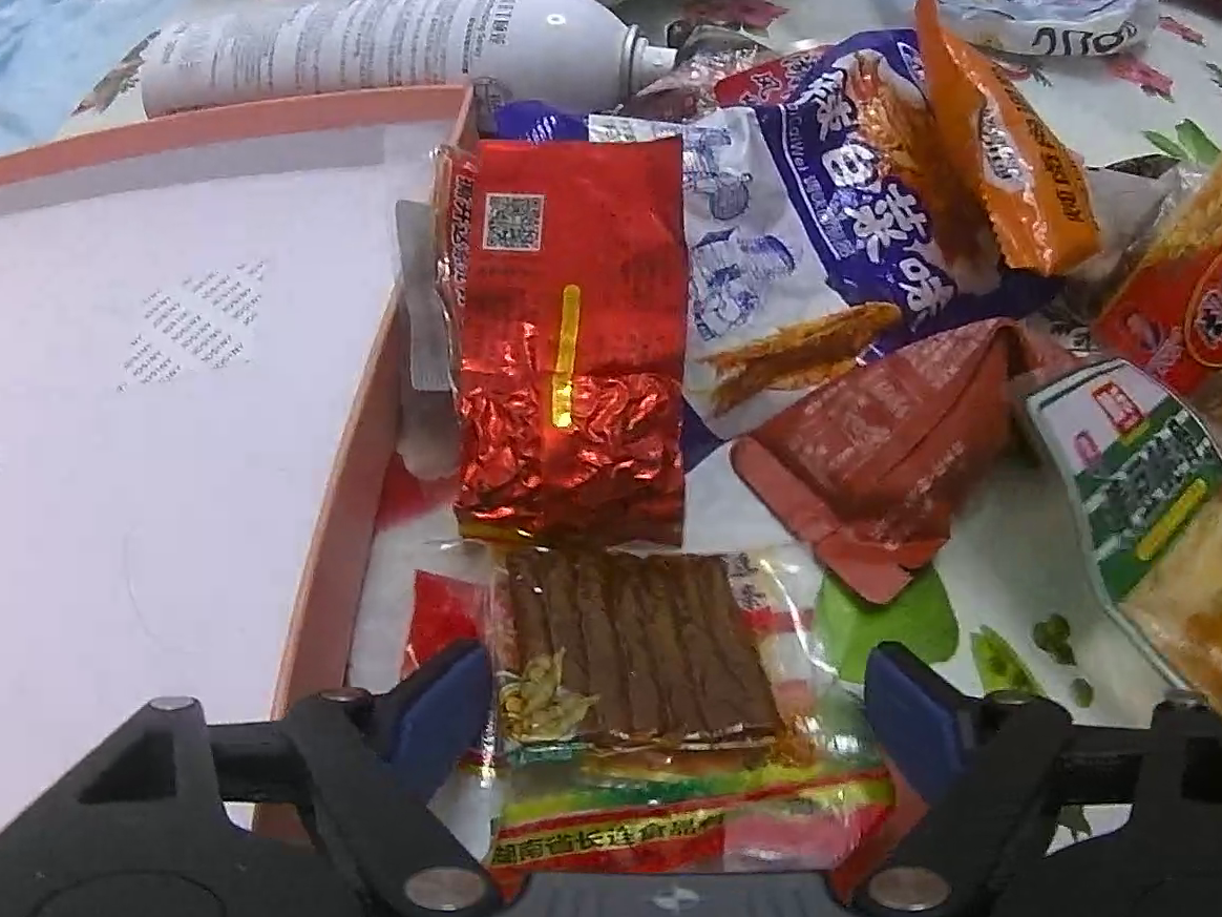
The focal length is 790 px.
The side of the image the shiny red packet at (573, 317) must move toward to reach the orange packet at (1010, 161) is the right.
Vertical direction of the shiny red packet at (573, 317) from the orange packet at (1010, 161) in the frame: down
